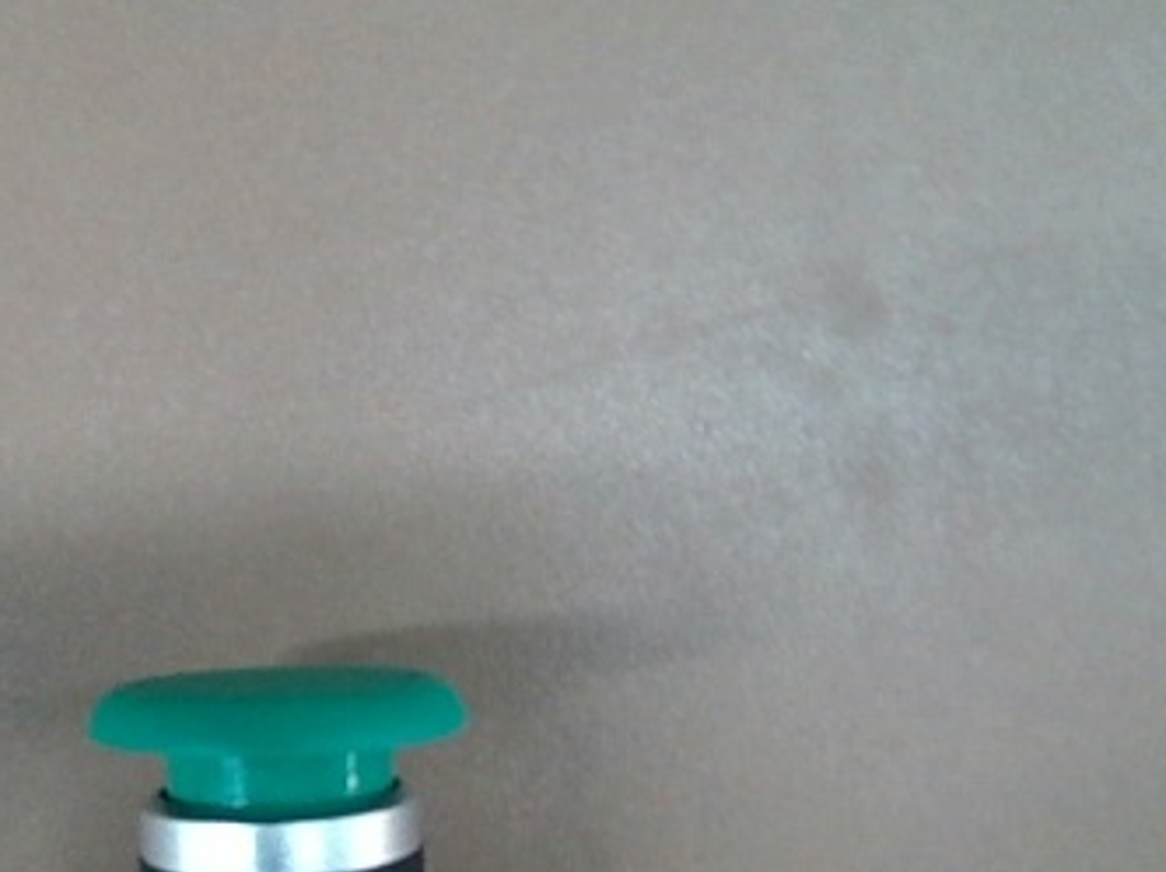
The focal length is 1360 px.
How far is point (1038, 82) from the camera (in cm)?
16.0
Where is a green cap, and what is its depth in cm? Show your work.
Pixel: (257, 740)
Edge pixels: (96, 742), (432, 742)
Size in the image = 432 - 96 = 336 px
Actual size: about 3.4 cm
Distance from the camera = focal length * actual size / size in the image = 1360 * 3.4 / 336 = 13.8 cm
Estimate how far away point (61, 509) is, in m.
0.168
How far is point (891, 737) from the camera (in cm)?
16.7
